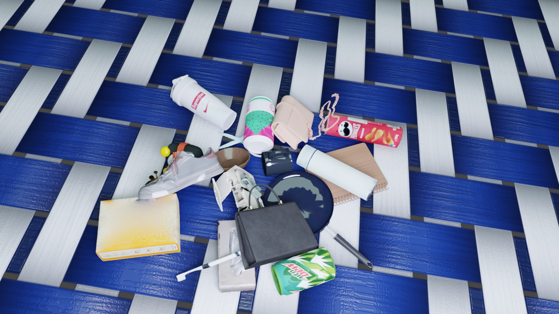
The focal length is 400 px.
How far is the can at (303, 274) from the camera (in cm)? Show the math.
Edges: (274, 281), (333, 261)
Actual span across the line of sight ≈ 15.5 cm
Span in the image = √((333 - 274)² + (281 - 261)²) = 62 px
Distance = focal length · actual span / span in the image = 400 · 15.5 / 62 = 100.0 cm
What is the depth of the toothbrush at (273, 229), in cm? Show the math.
Edges: (273, 205), (273, 262)
Actual span across the line of sight ≈ 15.1 cm
Span in the image = 262 - 205 = 57 px
Distance = focal length · actual span / span in the image = 400 · 15.1 / 57 = 106.0 cm
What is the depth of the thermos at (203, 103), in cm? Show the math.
Edges: (172, 81), (230, 126)
Actual span across the line of sight ≈ 23.2 cm
Span in the image = √((230 - 172)² + (126 - 81)²) = 73 px
Distance = focal length · actual span / span in the image = 400 · 23.2 / 73 = 127.1 cm
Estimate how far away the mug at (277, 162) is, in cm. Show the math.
Edges: (261, 161), (292, 161)
Actual span across the line of sight ≈ 8.8 cm
Span in the image = 292 - 261 = 31 px
Distance = focal length · actual span / span in the image = 400 · 8.8 / 31 = 113.5 cm
